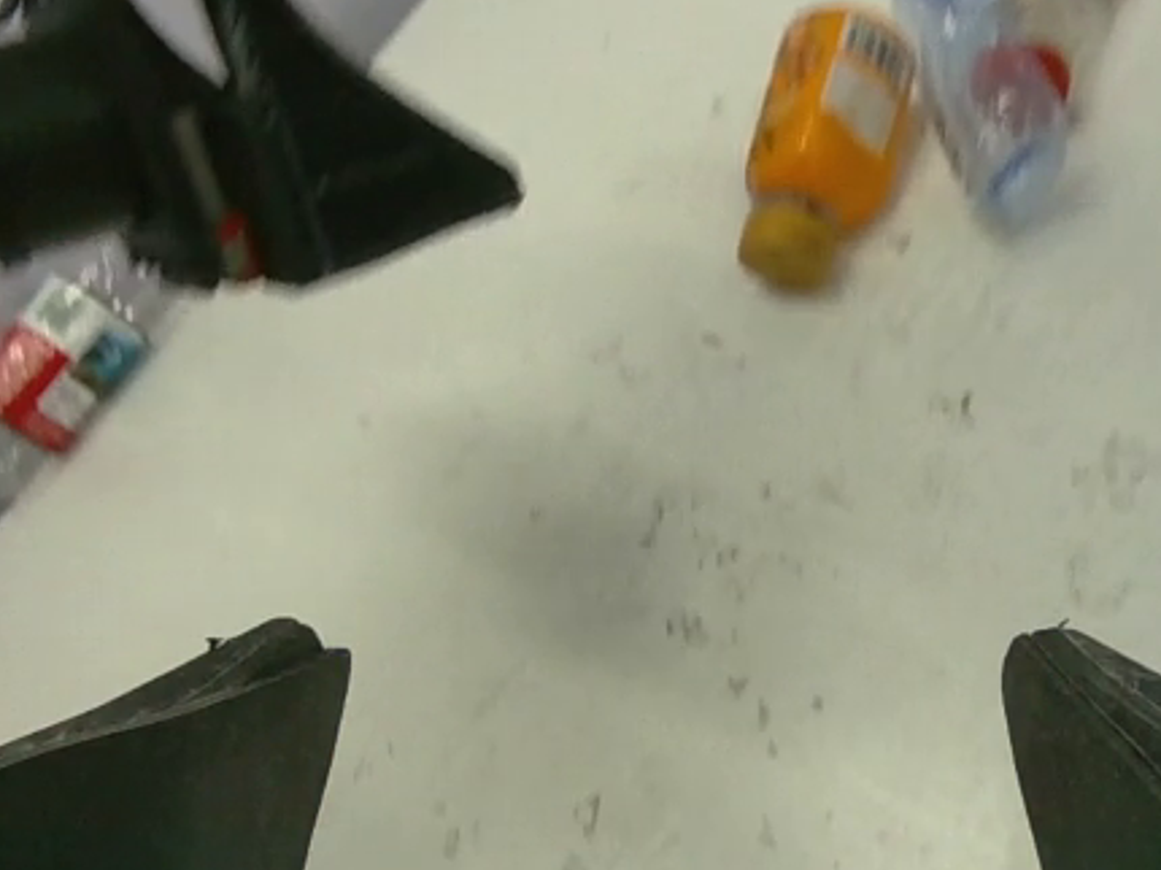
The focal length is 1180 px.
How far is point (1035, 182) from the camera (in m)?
0.465
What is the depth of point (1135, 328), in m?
0.438
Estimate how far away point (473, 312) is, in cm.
60.6
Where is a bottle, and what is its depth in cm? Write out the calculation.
Location: (832, 114)
Endpoints: (786, 290), (869, 10)
Size in pixels = sqrt((869 - 786)^2 + (290 - 10)^2) = 292 px
Real size: about 12.7 cm
Depth = focal length * real size / size in pixels = 1180 * 12.7 / 292 = 51.3 cm
